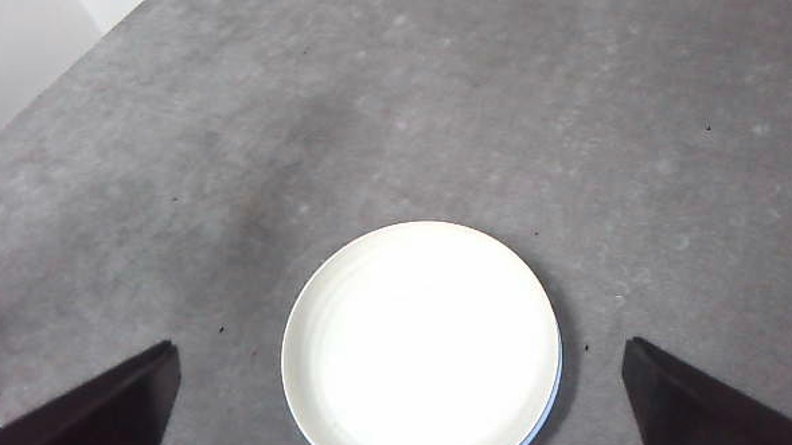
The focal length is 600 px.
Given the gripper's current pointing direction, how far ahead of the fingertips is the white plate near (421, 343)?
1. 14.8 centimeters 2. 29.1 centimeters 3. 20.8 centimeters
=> 2. 29.1 centimeters
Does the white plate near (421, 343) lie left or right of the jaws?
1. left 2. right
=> 2. right
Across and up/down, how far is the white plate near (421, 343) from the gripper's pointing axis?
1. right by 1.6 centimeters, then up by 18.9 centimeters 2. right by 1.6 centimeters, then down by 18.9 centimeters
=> 2. right by 1.6 centimeters, then down by 18.9 centimeters
